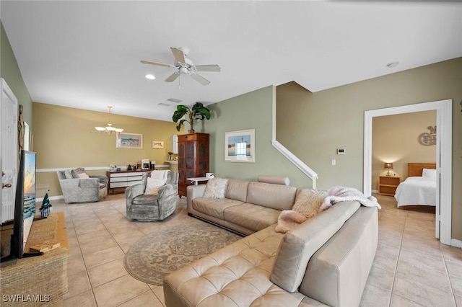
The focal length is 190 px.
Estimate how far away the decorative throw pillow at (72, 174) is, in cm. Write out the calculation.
Opposite edges: (64, 173), (77, 173)
True size ≈ 33.4 cm
Size in pixels = 77 - 64 = 13 px
Distance from the camera = focal length × true size / size in pixels = 190 × 33.4 / 13 = 488.2 cm
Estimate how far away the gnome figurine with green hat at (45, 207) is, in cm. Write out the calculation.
Opposite edges: (48, 195), (40, 217)
True size ≈ 26.3 cm
Size in pixels = √((48 - 40)² + (217 - 195)²) = 23 px
Distance from the camera = focal length × true size / size in pixels = 190 × 26.3 / 23 = 217.3 cm
